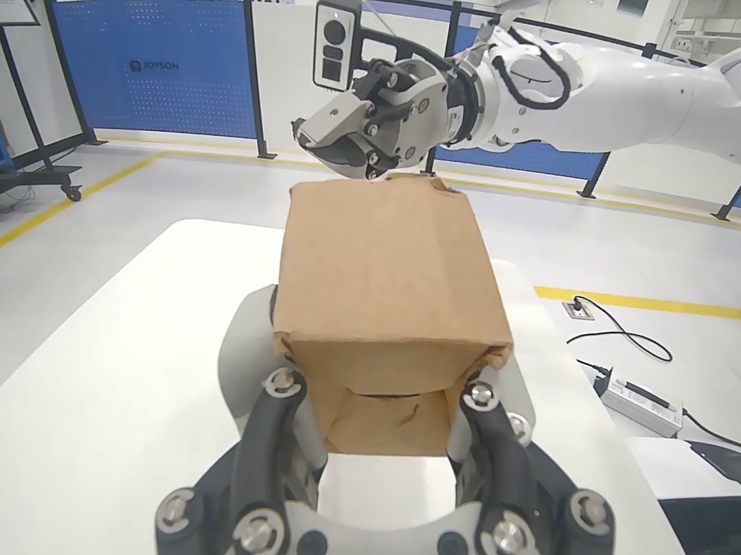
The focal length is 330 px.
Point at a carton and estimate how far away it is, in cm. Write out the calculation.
Pixel: (385, 271)
Opposite edges: (273, 314), (505, 314)
Size in pixels = 505 - 273 = 232 px
Real size: about 6.9 cm
Distance from the camera = focal length * real size / size in pixels = 330 * 6.9 / 232 = 9.8 cm
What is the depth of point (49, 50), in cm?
211.2
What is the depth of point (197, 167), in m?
2.46
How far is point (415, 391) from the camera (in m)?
0.11
